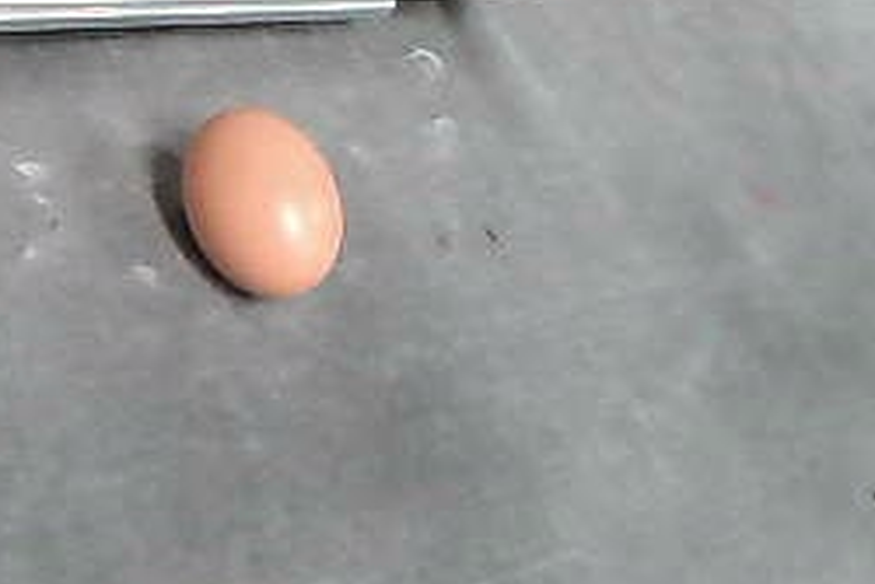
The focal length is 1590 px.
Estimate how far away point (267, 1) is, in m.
0.519
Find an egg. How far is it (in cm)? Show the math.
Location: (260, 190)
Edges: (262, 110), (262, 295)
Apparent span = 295 − 110 = 185 px
Real span ≈ 5.6 cm
Depth = focal length × real span / apparent span = 1590 × 5.6 / 185 = 48.1 cm
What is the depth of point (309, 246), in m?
0.455
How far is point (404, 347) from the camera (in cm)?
48.9
